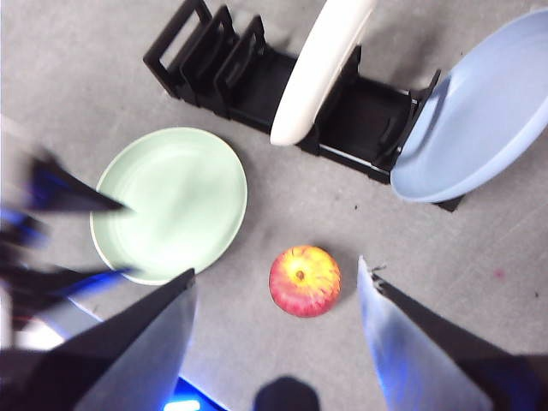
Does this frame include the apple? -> Yes
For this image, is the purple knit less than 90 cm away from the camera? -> No purple knit in this image
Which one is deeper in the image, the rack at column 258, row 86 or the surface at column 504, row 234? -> rack at column 258, row 86
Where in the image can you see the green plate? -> column 172, row 201
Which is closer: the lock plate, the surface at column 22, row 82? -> Not in view
